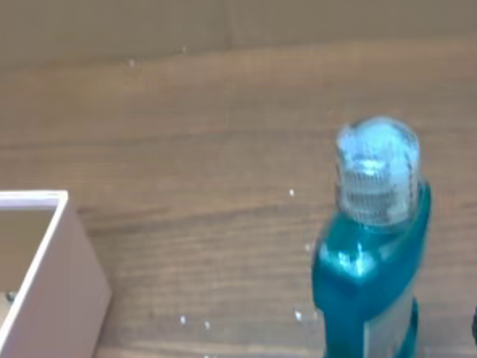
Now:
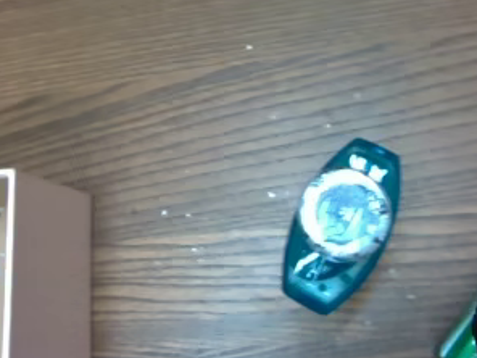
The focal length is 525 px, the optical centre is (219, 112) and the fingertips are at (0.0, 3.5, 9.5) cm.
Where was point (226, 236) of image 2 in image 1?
[244, 349]
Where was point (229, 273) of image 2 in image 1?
out of view
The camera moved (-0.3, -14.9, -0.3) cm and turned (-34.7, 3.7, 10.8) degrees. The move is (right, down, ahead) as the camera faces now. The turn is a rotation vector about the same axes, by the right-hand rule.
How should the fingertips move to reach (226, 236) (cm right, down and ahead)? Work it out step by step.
In image 1: (244, 349)
Lens distortion: small
Corrected for the turn = (244, 349) rotated by (34.7, -3.7, -10.8) degrees = (220, 12)
Parallax in y = 12 - 236 = -224 px
Pixels from centre = 12 - 112 = -100 px
Depth = (focal length * move down - pixels from centre * move ahead) / parallax = (525 * (-14.9) - (-100) * (-0.3)) / (-224) = (-7822.5 - 30) / (-224) = -7852.5 / (-224) = 35.1 cm
Right of the camera = (x - centre x) * depth / focal length = (226 - 219) * 35.1 / 525 = 0.5 cm
Down from the camera = (y - centre y) * depth / focal length = (236 - 112) * 35.1 / 525 = 8.3 cm
From the fingertips = (right, down, depth) - fingertips = (0.5, 8.3, 35.1) - (0.0, 3.5, 9.5) = (0.5, 4.8, 25.6) cm
Between the fingers? no
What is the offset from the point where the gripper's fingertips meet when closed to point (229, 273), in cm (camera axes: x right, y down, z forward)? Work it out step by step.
In image 1: out of view, so can't triangulate
Estimated depth ~ 34.7 cm
Right of the camera = (x - centre x) * depth / focal length = (229 - 219) * 34.7 / 525 = 0.7 cm
Down from the camera = (y - centre y) * depth / focal length = (273 - 112) * 34.7 / 525 = 10.6 cm
From the fingertips = (right, down, depth) - fingertips = (0.7, 10.6, 34.7) - (0.0, 3.5, 9.5) = (0.7, 7.1, 25.2) cm
Between the fingers? no
